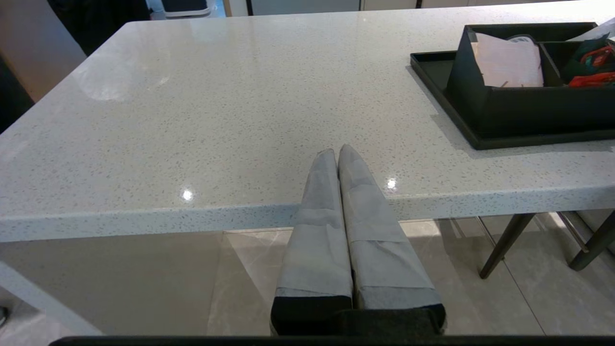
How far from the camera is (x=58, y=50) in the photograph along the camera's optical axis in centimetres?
178.2

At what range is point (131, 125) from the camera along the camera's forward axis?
41.6cm

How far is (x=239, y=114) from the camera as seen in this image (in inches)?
16.98

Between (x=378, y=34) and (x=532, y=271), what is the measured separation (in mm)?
1088

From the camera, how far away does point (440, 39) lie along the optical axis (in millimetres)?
611

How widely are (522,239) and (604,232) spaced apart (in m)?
0.251

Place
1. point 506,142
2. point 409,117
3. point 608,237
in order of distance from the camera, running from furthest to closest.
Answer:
point 608,237
point 409,117
point 506,142

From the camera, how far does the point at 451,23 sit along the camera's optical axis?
2.224 feet

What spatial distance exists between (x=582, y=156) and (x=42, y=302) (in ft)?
2.338

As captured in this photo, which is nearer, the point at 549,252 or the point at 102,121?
the point at 102,121

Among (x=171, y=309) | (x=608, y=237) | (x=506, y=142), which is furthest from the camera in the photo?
(x=608, y=237)

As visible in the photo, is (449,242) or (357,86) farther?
(449,242)

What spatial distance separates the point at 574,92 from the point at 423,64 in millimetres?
232

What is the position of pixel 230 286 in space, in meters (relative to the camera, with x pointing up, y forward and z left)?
(-0.414, 1.174, 0.290)

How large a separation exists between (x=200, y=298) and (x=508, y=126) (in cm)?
98.5

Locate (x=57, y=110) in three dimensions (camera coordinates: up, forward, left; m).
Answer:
(0.097, 0.446, 0.361)

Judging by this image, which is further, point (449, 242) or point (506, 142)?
point (449, 242)

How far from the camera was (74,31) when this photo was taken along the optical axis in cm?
138.5

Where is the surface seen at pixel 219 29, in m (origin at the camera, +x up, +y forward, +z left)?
(0.325, 0.680, 0.192)

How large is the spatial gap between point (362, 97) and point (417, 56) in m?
0.155

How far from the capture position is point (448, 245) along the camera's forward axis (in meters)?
1.253

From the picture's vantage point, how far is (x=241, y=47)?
1.979ft

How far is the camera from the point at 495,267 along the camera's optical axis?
117.7 centimetres
